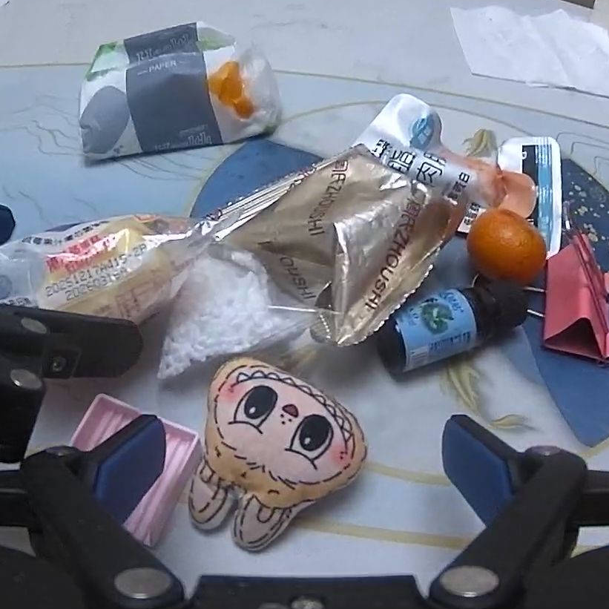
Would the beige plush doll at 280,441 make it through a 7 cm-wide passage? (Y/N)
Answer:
Y
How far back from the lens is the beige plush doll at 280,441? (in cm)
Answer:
15.8 cm
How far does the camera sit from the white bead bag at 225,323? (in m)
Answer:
0.193 m
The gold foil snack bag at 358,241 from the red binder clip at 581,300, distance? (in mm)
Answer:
95 mm
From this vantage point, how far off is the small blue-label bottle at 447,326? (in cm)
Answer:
19.7 cm
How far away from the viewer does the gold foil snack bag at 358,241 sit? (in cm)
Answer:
20.0 cm
